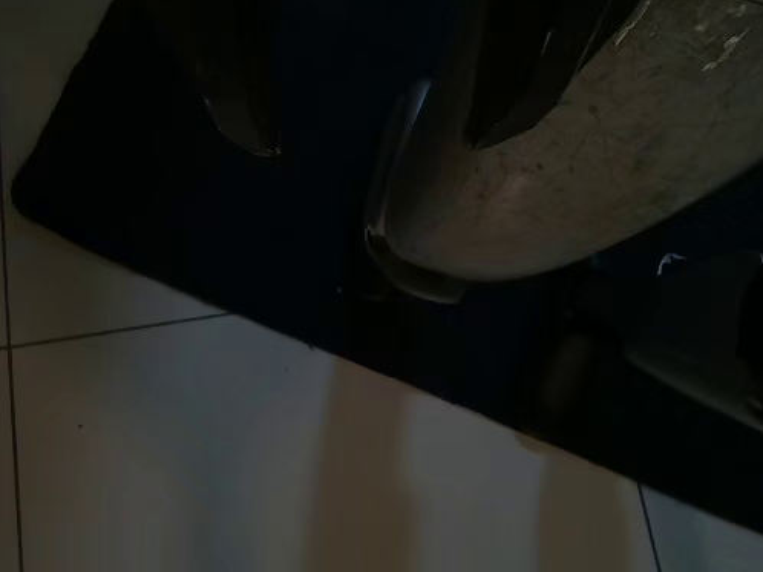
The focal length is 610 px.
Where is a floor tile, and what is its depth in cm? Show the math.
Pixel: (215, 442)
Opposite edges: (19, 443), (537, 443)
Size in pixels = 537 − 19 = 518 px
Real size ≈ 49.3 cm
Distance = focal length × real size / size in pixels = 610 × 49.3 / 518 = 58.1 cm
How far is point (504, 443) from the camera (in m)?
0.567
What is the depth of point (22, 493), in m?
0.568
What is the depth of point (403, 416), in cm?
57.4
